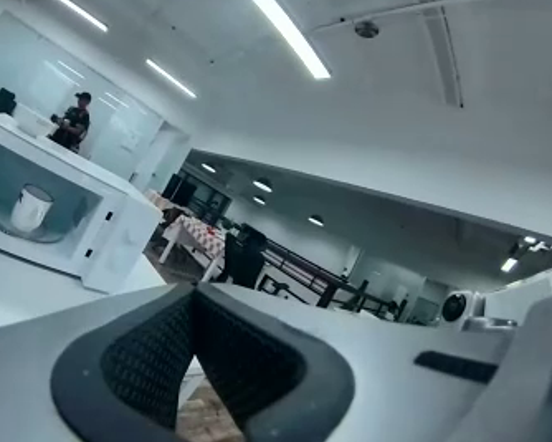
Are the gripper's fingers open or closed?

They look closed, with the tips together.

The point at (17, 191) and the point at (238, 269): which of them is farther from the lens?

the point at (238, 269)

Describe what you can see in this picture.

A tilted view from the wrist of a robot or a hand-held gripper shows a large room with white walls and long ceiling lights. On the left, a white mug sits inside an open white box that looks like a microwave, and a person in a dark cap and dark clothes stands beyond it. Further back there are a table with a red and white checked cloth and some dark furniture.

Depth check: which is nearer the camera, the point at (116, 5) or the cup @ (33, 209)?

the cup @ (33, 209)

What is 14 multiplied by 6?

84

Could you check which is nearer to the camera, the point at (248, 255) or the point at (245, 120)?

the point at (248, 255)

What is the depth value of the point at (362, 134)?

3.31 meters

